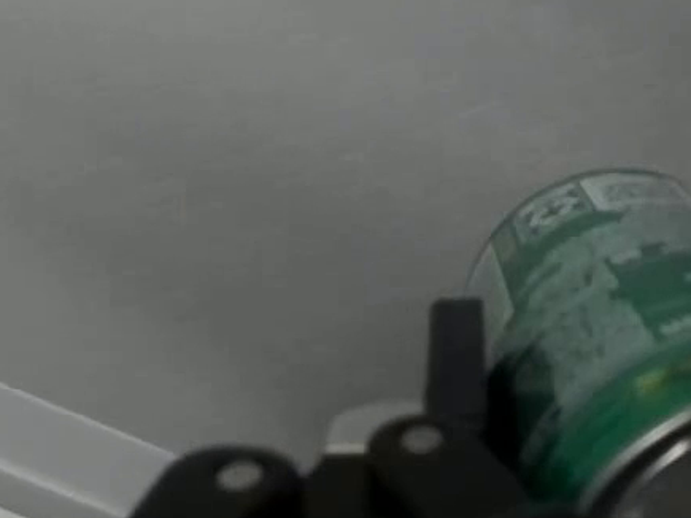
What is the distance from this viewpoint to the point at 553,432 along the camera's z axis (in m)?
0.136

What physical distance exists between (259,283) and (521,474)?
137mm

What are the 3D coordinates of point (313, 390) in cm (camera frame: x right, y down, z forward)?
(-0.7, 3.0, 27.3)

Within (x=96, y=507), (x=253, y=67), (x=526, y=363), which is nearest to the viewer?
(x=526, y=363)

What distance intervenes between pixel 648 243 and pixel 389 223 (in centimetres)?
10.3

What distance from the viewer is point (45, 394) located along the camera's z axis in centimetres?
28.1

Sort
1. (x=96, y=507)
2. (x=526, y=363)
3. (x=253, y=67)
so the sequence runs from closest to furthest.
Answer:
(x=526, y=363)
(x=253, y=67)
(x=96, y=507)

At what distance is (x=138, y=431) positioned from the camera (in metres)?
0.281

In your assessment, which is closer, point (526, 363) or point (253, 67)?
point (526, 363)

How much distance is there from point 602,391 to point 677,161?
0.126m

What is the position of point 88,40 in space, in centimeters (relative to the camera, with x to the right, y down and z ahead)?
(-5.3, -4.6, 25.2)

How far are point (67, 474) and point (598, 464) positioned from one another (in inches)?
7.33

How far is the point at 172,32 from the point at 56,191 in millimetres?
45

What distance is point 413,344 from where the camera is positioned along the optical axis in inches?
10.51

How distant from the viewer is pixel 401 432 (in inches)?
4.89

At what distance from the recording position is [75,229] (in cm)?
26.7

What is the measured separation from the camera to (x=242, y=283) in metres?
0.267

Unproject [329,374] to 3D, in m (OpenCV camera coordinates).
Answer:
(-0.003, 0.027, 0.271)

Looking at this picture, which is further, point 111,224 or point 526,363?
point 111,224

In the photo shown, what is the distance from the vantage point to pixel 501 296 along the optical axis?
0.178 m

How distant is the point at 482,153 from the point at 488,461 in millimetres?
140

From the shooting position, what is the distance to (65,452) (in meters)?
0.283
